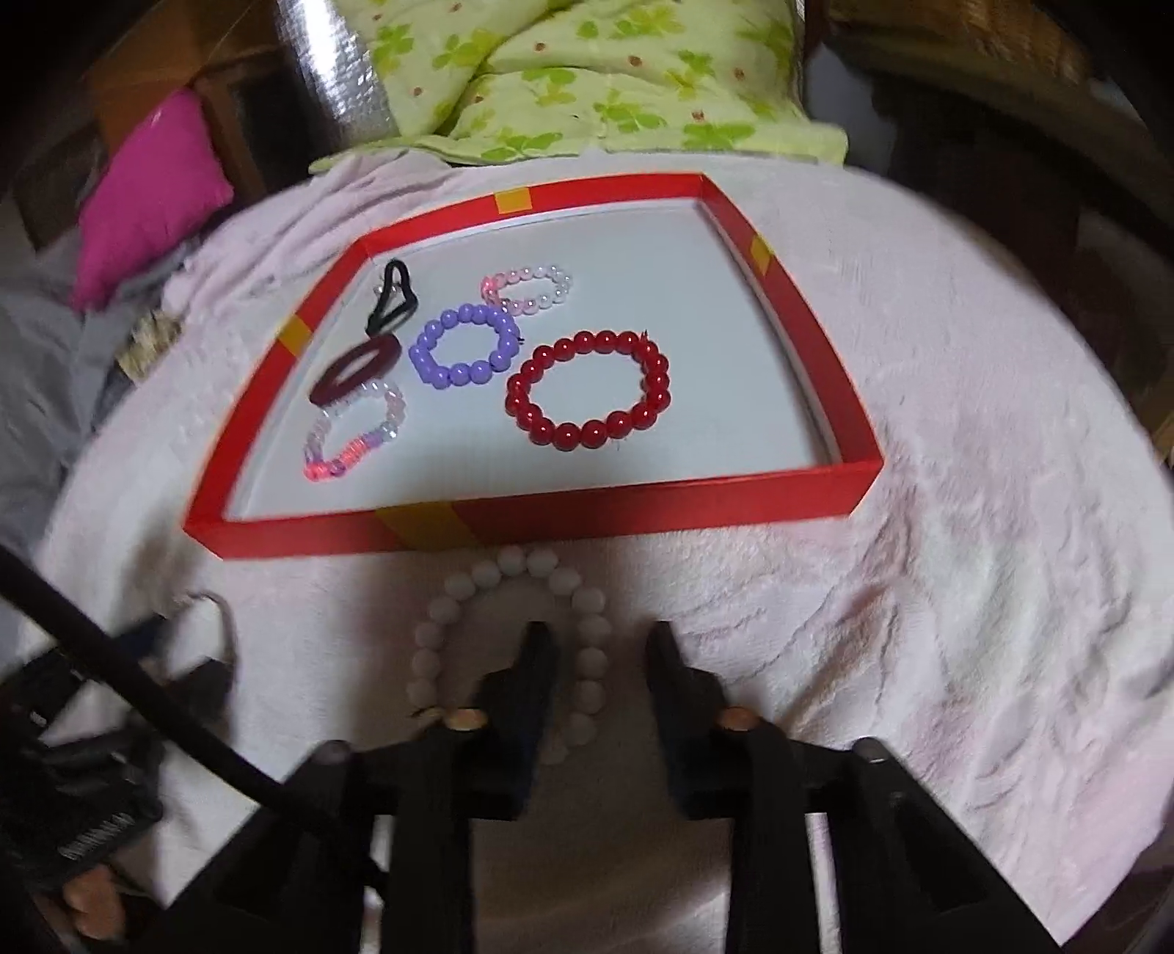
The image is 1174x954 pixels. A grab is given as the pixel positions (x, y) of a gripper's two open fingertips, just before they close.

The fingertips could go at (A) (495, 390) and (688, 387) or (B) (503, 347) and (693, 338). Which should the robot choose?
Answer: A

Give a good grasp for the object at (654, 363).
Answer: [[481, 407], [698, 372]]

